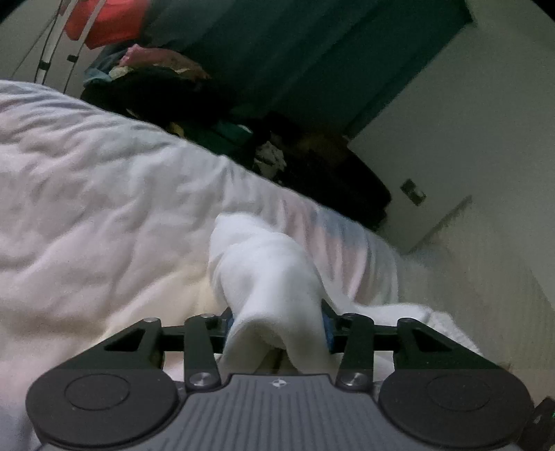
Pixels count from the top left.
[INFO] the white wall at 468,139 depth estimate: 1088 millimetres
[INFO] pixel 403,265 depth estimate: 714 millimetres
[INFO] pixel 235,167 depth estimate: 446 millimetres
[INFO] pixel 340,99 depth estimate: 1443 millimetres
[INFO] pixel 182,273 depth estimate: 245 millimetres
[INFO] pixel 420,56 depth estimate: 1261 millimetres
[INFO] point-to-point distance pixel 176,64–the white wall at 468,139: 1522 millimetres
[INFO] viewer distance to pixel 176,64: 833 millimetres
